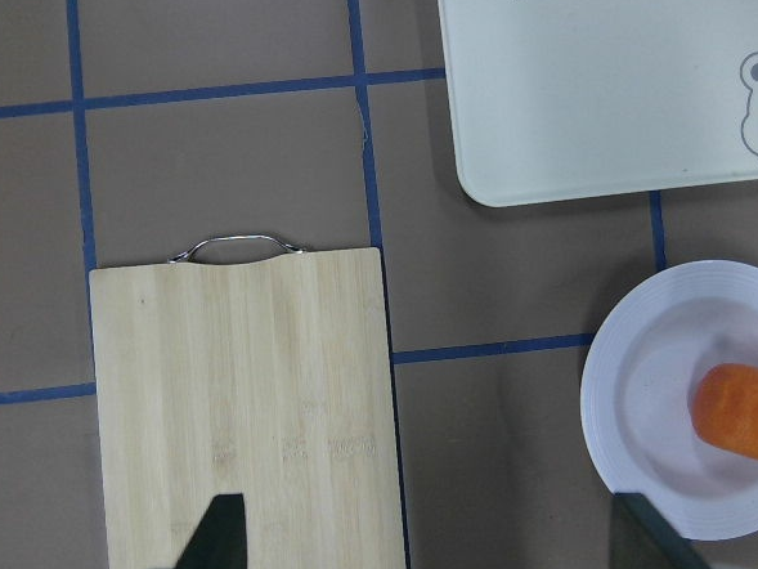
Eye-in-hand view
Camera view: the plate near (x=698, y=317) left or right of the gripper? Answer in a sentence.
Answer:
To bring the tool in line with the plate near (x=698, y=317), nudge it right.
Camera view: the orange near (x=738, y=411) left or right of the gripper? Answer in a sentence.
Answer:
To bring the tool in line with the orange near (x=738, y=411), nudge it right.
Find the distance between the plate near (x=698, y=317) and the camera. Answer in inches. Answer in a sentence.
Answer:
Along the camera's viewing axis, the plate near (x=698, y=317) is 19.3 in out.
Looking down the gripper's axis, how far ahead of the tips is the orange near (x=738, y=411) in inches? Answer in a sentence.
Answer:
The axial distance from the jaws to the orange near (x=738, y=411) is 11.3 in.
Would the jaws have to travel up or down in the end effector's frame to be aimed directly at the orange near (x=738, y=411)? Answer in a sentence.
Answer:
To aim directly at the orange near (x=738, y=411), the end effector must shift, in its own frame, down.
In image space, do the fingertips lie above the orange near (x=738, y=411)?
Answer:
No.
